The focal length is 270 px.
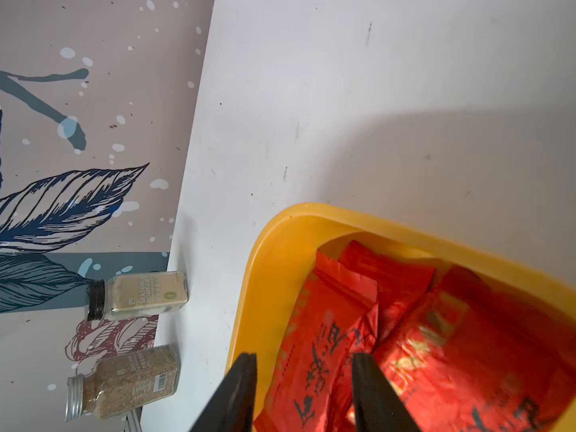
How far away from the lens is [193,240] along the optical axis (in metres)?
0.37

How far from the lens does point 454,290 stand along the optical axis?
108 millimetres

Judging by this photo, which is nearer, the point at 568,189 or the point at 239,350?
the point at 568,189

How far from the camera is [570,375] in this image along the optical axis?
0.09 metres

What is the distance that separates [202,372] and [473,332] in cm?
31.3

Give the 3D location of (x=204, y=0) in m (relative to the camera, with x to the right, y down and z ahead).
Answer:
(-0.132, -0.322, 0.433)

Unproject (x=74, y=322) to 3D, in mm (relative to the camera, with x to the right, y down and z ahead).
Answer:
(-336, 156, 445)

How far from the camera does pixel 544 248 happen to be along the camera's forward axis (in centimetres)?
10.9

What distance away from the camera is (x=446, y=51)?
143 millimetres

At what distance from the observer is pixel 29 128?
357 mm

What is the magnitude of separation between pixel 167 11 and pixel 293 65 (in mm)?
294

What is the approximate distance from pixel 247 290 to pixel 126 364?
0.977ft

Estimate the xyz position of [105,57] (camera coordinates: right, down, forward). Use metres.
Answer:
(-0.251, -0.204, 0.380)

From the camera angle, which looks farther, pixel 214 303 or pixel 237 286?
pixel 214 303

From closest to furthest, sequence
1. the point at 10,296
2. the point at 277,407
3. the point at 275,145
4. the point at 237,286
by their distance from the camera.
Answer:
the point at 277,407
the point at 275,145
the point at 237,286
the point at 10,296

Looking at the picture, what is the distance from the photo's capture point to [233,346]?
0.522 ft

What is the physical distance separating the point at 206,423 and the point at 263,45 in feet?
0.99

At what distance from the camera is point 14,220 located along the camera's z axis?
0.37 meters

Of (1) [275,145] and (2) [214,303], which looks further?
(2) [214,303]

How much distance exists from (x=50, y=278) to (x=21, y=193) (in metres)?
0.12

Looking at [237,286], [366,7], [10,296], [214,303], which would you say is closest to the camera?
[366,7]

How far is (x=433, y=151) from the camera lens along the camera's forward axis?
5.70 inches

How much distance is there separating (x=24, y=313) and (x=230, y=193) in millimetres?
359
